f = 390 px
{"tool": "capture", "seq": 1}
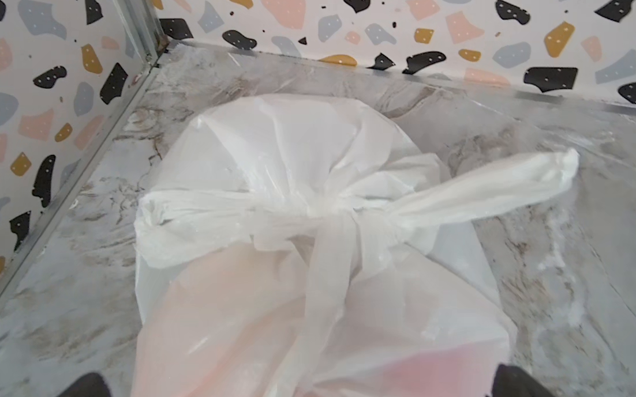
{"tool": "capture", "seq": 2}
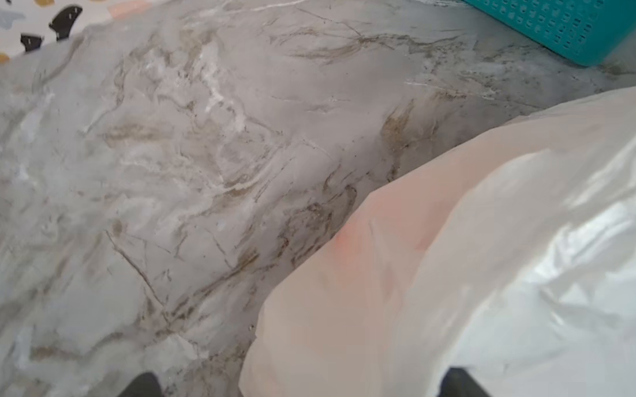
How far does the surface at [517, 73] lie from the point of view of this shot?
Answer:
Somewhere near 403 millimetres.
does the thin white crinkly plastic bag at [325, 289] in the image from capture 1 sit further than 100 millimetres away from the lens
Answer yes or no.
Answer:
yes
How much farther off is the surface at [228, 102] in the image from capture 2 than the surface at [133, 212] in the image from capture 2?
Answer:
My estimate is 60 millimetres.
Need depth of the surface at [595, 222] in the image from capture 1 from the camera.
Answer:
Its depth is about 377 millimetres.
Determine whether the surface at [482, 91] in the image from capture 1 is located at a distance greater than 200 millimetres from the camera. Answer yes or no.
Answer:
yes
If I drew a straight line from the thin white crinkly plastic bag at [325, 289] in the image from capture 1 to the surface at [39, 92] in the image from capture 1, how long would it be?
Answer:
Just about 377 millimetres.
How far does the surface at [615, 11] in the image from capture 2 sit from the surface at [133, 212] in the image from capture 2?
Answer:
447 millimetres or so.
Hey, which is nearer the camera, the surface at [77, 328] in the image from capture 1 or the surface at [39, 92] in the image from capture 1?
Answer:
The surface at [77, 328] in the image from capture 1, by the look of it.
